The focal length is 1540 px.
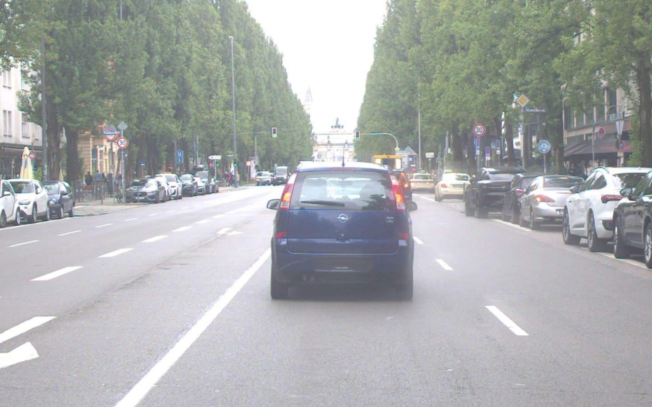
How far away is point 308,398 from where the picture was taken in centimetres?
1035

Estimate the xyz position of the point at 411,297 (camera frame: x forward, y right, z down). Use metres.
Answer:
(17.27, 0.96, 1.04)

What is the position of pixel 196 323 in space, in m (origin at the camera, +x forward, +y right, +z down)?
(15.18, -1.27, 1.18)

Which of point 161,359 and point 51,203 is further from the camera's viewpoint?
point 51,203

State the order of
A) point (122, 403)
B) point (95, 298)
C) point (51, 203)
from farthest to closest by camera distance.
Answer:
point (51, 203) → point (95, 298) → point (122, 403)

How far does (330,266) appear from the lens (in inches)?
660

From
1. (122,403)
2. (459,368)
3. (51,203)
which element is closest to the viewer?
(122,403)

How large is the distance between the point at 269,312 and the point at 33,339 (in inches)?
132

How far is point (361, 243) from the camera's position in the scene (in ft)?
55.9

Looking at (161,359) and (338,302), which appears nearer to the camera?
(161,359)

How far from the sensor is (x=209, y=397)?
10209 millimetres

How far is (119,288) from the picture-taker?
19.6m

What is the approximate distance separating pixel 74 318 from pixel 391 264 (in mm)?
3604

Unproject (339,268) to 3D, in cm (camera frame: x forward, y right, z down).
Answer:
(1707, 14, 72)

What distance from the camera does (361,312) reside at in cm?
1655

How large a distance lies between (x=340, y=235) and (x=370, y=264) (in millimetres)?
464

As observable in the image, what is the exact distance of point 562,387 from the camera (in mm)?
10833

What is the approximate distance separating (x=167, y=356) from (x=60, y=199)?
4302cm

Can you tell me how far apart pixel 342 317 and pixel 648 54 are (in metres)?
33.2

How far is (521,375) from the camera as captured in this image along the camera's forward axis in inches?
453

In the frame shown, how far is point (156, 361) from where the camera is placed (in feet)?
39.8

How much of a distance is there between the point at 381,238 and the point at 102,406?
7.54 m

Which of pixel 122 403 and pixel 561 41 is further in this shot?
pixel 561 41
